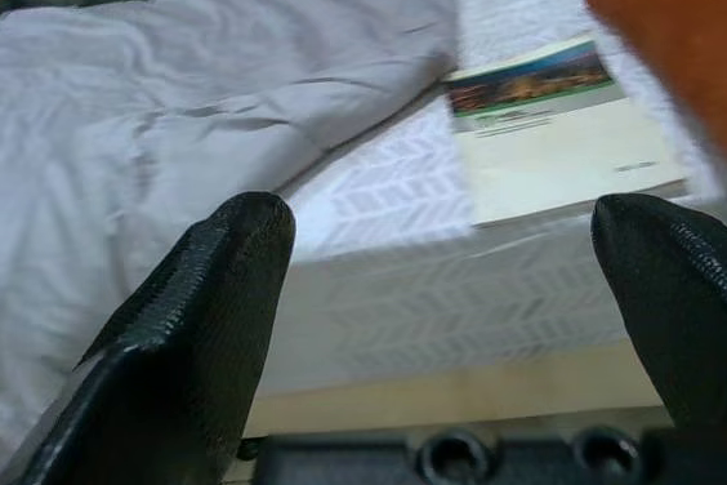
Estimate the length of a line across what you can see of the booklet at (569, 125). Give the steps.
Real span ≈ 19.5 cm
Edges: (460, 151), (640, 109)
Span in the image = √((640 - 460)² + (151 - 109)²) = 185 px
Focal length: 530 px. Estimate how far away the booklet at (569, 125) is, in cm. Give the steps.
Distance = focal length × real span / span in the image = 530 × 19.5 / 185 = 55.9 cm
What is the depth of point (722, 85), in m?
0.456
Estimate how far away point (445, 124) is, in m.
0.611
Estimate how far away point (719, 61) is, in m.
0.469
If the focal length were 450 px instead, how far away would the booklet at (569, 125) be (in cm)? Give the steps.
Distance = focal length × real span / span in the image = 450 × 19.5 / 185 = 47.4 cm
